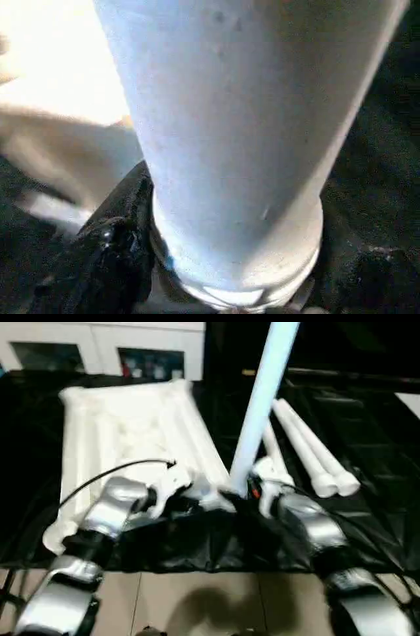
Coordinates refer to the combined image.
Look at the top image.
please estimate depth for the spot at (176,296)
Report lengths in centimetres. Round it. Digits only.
8
